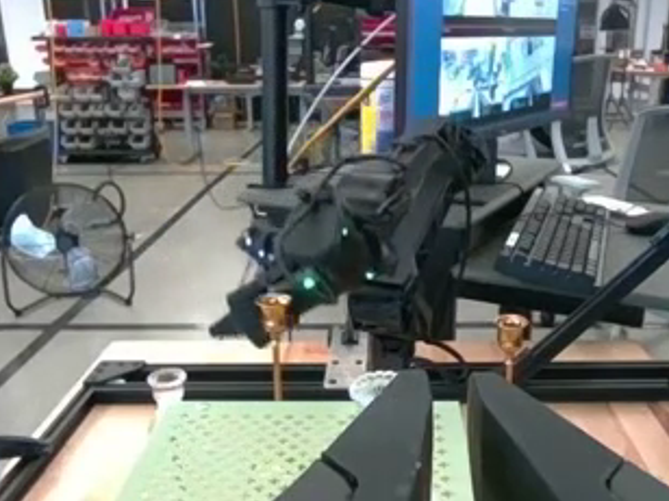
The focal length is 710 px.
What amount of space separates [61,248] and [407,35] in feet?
7.906

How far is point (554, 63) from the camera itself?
1272 millimetres

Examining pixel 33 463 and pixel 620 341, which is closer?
pixel 33 463

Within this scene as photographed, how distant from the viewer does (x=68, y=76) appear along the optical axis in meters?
4.136

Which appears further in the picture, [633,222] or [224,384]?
[633,222]

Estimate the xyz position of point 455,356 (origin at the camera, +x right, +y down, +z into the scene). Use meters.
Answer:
(0.139, 0.122, 0.798)

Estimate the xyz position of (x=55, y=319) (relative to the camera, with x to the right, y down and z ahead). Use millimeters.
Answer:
(-1078, 272, 2801)

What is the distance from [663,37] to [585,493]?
4632 mm

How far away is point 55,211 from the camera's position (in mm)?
3088

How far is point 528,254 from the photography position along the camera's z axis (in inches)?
36.82

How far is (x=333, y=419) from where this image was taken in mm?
697

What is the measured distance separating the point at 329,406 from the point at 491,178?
0.618m

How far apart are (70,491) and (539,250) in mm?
640

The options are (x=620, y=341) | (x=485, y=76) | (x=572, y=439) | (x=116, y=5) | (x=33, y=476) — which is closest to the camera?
(x=572, y=439)

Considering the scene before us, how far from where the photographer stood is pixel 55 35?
13.391 ft

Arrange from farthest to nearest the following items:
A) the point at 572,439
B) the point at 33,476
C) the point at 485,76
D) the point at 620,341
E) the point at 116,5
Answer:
the point at 116,5, the point at 485,76, the point at 620,341, the point at 33,476, the point at 572,439

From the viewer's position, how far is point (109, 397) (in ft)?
2.515

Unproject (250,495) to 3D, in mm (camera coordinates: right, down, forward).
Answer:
(-70, 209, 597)

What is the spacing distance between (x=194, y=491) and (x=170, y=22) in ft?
14.190

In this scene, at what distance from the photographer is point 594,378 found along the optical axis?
2.589ft

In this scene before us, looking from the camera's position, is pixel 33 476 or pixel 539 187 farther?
pixel 539 187

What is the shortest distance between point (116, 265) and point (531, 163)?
2267 mm

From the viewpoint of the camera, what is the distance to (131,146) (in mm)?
4366
